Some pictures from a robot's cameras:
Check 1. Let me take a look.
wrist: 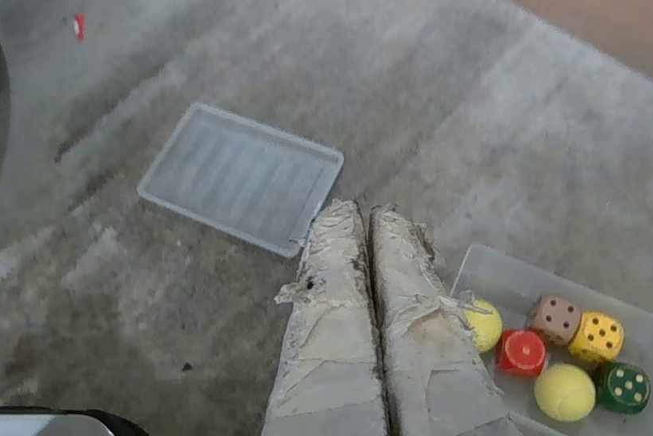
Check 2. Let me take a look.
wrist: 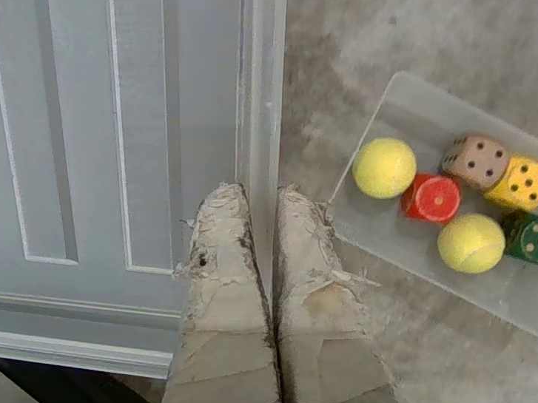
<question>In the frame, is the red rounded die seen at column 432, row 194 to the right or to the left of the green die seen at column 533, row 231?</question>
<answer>Left.</answer>
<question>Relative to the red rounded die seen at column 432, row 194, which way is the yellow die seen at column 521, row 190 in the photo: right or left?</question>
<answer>Right.</answer>
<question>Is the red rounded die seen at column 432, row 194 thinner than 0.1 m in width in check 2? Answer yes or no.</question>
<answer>Yes.</answer>
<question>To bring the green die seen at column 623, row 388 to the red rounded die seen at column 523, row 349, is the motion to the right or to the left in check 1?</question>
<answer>Left.</answer>
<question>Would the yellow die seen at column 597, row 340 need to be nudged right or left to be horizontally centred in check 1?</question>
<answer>Left.</answer>
